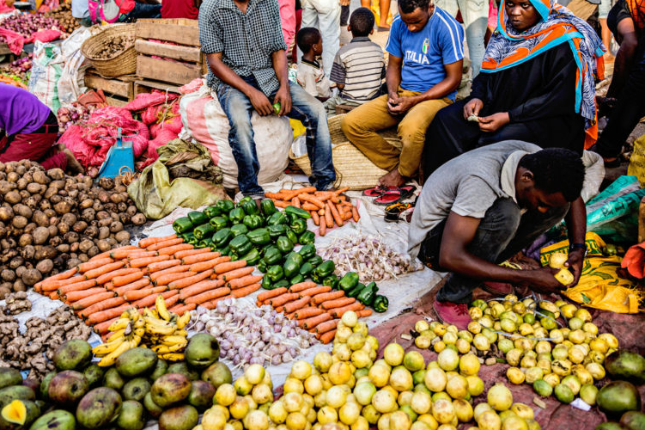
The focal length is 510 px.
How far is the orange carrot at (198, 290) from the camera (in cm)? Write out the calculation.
Edges: (179, 295), (222, 280)
Real span ≈ 29.6 cm
Span in the image = √((222 - 179)² + (295 - 280)²) = 46 px
Depth = focal length · real span / span in the image = 510 · 29.6 / 46 = 328.2 cm
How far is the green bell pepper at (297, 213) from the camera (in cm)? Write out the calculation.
Edges: (285, 210), (310, 214)
Real span ≈ 19.8 cm
Span in the image = √((310 - 285)² + (214 - 210)²) = 25 px
Depth = focal length · real span / span in the image = 510 · 19.8 / 25 = 403.9 cm
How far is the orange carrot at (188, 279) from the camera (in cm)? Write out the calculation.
Edges: (168, 287), (212, 273)
Real span ≈ 31.0 cm
Span in the image = √((212 - 168)² + (287 - 273)²) = 46 px
Depth = focal length · real span / span in the image = 510 · 31.0 / 46 = 343.7 cm
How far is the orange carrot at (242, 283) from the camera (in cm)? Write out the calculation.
Edges: (227, 285), (262, 277)
Real span ≈ 24.3 cm
Span in the image = √((262 - 227)² + (285 - 277)²) = 36 px
Depth = focal length · real span / span in the image = 510 · 24.3 / 36 = 344.2 cm
